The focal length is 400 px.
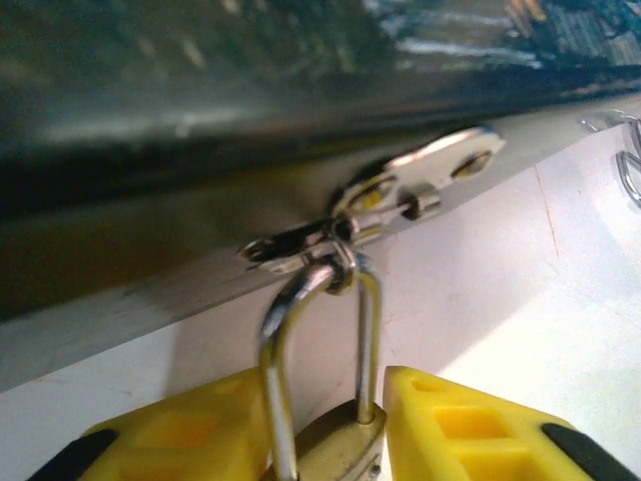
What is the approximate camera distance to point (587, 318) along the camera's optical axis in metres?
0.19

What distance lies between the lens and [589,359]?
179 millimetres

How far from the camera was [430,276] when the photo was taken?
0.479 ft

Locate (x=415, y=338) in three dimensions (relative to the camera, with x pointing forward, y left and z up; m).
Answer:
(0.132, -0.032, -0.033)

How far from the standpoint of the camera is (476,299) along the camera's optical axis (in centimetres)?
15.4

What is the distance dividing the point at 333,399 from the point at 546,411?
0.318 feet

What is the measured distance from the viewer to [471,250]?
16.4cm

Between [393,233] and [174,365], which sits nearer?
[174,365]

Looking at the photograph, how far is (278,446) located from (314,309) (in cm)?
5.2

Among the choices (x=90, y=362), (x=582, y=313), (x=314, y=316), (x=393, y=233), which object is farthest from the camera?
(x=582, y=313)

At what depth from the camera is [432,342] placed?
13.5cm

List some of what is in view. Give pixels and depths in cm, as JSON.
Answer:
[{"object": "small hasp", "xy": [411, 185], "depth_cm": 4.0}, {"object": "padlock", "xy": [336, 441], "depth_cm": 8.0}]

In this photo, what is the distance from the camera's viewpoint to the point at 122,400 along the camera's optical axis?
0.09 metres

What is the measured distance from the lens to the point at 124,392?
3.38 inches

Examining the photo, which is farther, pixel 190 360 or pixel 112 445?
pixel 190 360

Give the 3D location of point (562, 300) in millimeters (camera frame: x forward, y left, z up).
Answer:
(185, -114, -29)

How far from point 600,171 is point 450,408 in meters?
0.27
